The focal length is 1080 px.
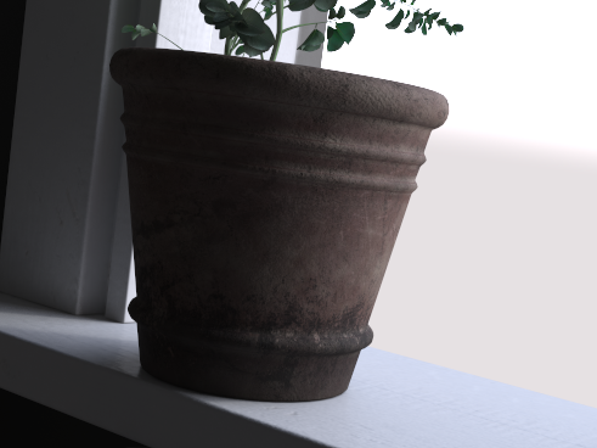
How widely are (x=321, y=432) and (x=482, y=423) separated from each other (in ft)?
0.69

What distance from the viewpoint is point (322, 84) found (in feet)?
3.36

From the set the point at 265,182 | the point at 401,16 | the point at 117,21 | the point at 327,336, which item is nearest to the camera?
the point at 265,182

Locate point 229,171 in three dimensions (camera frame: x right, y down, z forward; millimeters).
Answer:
(-67, -51, 1058)

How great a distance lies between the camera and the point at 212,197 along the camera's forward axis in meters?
1.07

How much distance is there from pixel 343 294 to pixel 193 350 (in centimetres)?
16

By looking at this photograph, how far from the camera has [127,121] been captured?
1.14m

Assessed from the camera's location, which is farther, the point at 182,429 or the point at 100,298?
the point at 100,298

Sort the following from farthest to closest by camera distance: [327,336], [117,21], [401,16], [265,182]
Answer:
[117,21] > [401,16] > [327,336] > [265,182]

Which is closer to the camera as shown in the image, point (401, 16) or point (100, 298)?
point (401, 16)

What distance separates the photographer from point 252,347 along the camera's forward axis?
3.58 ft

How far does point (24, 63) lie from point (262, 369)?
0.67 m

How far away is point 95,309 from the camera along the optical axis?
4.87ft

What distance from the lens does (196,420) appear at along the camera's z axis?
109cm

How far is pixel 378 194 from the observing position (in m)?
1.11

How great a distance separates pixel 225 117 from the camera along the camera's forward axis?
1050 millimetres

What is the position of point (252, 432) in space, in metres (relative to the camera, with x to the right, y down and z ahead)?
(-0.04, 0.20, 1.05)

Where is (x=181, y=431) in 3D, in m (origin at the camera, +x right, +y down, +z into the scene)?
(-0.12, 0.21, 1.11)

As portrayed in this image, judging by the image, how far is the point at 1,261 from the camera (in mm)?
1563

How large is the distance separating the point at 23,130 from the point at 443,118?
66 centimetres

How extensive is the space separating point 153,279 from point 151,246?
0.11ft

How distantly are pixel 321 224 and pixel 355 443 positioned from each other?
0.72ft

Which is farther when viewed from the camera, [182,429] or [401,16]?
[401,16]
